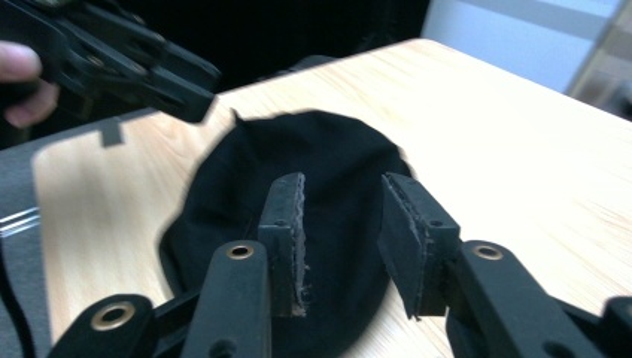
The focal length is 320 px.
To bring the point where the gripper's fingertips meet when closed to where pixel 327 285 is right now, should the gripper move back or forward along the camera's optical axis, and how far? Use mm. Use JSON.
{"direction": "forward", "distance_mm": 92}

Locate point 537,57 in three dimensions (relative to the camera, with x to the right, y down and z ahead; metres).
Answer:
(0.844, -0.464, 1.215)

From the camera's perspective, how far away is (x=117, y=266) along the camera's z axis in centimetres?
23.2

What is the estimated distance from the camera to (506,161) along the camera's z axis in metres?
0.33

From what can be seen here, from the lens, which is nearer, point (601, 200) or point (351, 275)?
point (351, 275)

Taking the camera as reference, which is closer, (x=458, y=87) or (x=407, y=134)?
(x=407, y=134)

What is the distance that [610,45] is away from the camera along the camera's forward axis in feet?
3.47

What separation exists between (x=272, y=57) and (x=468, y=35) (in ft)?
2.75

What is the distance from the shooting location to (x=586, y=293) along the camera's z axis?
0.738ft

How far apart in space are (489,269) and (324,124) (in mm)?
216

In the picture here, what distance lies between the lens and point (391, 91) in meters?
0.42

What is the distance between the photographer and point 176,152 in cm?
32.5

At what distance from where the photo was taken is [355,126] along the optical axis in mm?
261

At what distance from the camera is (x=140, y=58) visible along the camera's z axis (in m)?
0.22

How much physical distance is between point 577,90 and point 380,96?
1185 mm

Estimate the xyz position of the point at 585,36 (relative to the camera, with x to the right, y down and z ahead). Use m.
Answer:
(0.913, -0.484, 1.085)

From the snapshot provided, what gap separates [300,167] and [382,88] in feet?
0.74

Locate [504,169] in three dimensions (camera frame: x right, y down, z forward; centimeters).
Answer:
(18.8, -1.0, 31.9)

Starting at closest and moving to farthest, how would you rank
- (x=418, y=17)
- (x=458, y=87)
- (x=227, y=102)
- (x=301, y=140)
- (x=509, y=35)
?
1. (x=301, y=140)
2. (x=227, y=102)
3. (x=458, y=87)
4. (x=509, y=35)
5. (x=418, y=17)

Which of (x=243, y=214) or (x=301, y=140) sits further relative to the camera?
(x=301, y=140)

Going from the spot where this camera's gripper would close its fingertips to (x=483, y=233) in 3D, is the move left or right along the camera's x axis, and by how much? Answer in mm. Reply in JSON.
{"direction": "right", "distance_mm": 128}

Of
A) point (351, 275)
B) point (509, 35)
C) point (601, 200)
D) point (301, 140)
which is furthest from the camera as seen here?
point (509, 35)

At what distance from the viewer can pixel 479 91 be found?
432mm

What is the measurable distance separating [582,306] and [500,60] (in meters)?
1.37

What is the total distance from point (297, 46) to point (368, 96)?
1.00 m

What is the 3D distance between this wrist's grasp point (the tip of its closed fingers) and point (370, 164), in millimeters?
142

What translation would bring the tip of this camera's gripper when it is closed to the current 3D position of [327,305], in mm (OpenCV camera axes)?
(-1, 67, 83)
